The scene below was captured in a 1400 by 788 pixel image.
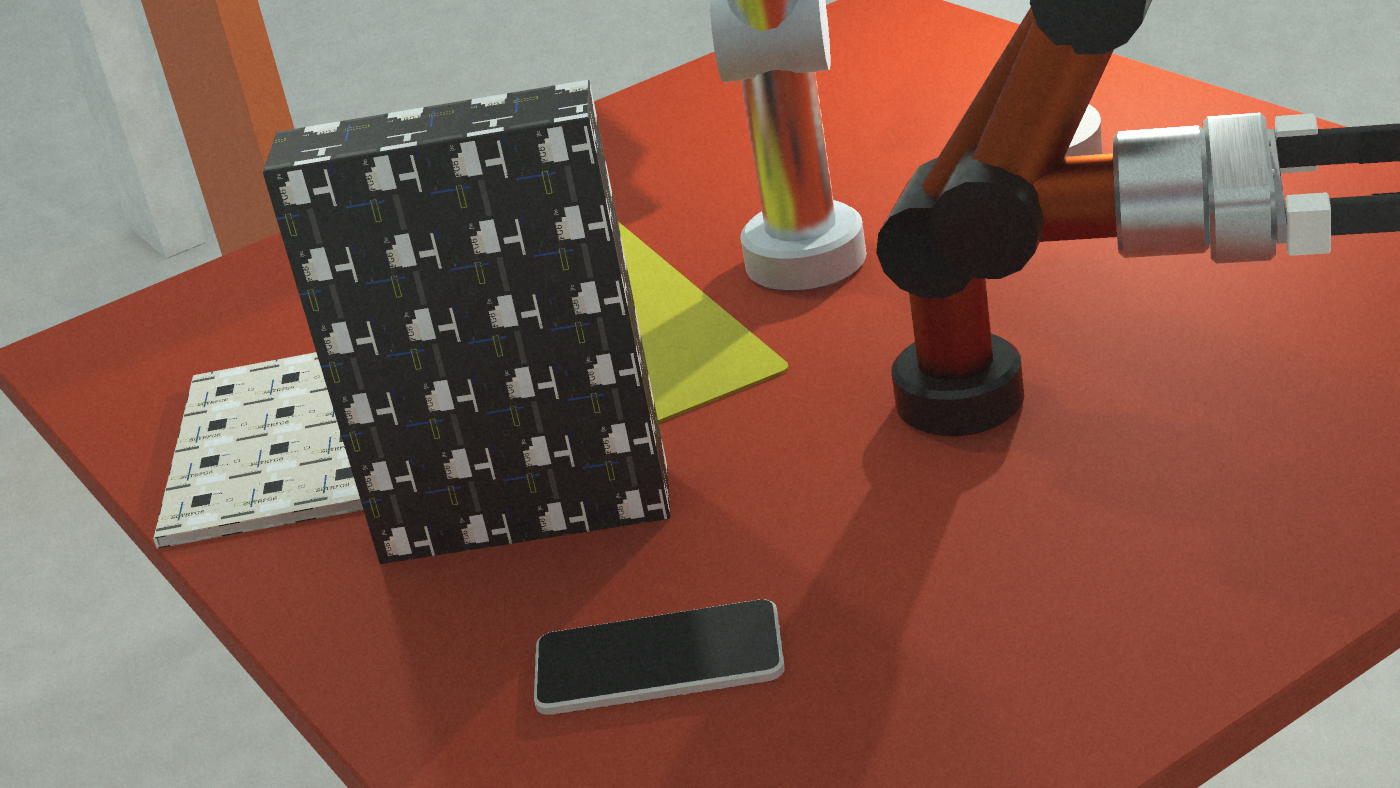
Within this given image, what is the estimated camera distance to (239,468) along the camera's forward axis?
55.62 inches

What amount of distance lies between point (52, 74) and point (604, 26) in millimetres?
1379

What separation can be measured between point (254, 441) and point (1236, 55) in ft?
9.359

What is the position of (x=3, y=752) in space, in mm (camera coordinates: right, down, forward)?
(-906, 466, 2629)

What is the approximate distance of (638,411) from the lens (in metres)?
1.249

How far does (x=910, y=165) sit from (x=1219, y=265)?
31.3 centimetres

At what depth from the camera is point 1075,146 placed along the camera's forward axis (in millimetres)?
1549

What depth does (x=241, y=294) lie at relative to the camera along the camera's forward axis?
1.668 meters

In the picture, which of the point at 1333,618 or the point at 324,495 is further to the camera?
the point at 324,495

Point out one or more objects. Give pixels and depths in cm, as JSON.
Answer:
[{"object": "phone", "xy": [658, 657], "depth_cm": 116.0}, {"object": "book", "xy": [256, 454], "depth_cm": 142.5}]

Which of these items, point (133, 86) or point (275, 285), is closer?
point (275, 285)

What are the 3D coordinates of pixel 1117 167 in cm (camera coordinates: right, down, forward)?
(24.0, -13.0, 116.1)

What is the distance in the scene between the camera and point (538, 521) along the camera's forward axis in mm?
1288

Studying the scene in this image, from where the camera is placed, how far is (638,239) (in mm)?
1632

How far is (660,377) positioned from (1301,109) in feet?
8.193

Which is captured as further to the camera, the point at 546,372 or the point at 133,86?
the point at 133,86

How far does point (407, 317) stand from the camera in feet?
3.963

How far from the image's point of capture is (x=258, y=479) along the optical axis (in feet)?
4.580
